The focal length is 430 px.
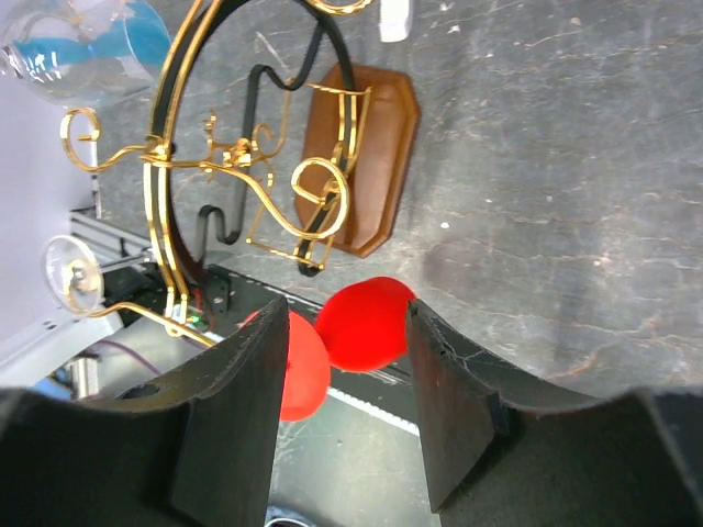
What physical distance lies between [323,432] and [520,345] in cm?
32.2

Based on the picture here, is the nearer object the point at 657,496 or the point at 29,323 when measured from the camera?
the point at 657,496

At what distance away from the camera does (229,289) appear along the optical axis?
0.658 meters

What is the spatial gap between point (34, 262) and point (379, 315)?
75.2 centimetres

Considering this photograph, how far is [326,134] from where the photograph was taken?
20.05 inches

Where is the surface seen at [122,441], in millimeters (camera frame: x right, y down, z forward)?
(-25, 20, 47)

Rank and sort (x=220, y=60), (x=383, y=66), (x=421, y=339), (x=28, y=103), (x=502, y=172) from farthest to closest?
(x=28, y=103) → (x=220, y=60) → (x=383, y=66) → (x=502, y=172) → (x=421, y=339)

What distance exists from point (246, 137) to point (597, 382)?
16.60 inches

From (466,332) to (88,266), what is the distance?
390 millimetres

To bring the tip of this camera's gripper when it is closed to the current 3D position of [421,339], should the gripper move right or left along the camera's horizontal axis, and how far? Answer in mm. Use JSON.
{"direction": "right", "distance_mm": 21}

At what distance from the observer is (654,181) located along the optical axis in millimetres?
385

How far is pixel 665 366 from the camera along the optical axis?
414 millimetres

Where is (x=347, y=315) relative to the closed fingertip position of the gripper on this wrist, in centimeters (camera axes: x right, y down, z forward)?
(-0.1, 2.3, 19.0)

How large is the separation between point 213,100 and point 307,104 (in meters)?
0.157

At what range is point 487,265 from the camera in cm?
47.3

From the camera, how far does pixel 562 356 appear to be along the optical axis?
17.96 inches

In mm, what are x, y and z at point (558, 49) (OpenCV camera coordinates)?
(193, -201, 396)

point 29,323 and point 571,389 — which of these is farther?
point 29,323

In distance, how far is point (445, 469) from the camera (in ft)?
0.300

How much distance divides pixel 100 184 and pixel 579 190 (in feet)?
2.483

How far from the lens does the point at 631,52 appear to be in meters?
0.372

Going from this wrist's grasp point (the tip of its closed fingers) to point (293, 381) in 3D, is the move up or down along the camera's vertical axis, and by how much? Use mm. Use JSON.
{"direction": "down", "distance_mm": 56}

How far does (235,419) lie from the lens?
8.1 cm

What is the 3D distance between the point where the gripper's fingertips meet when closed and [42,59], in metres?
0.261

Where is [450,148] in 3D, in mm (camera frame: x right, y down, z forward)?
(108, -126, 463)

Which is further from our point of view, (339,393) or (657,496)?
(339,393)

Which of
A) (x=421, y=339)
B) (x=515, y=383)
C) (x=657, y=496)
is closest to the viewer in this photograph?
(x=657, y=496)
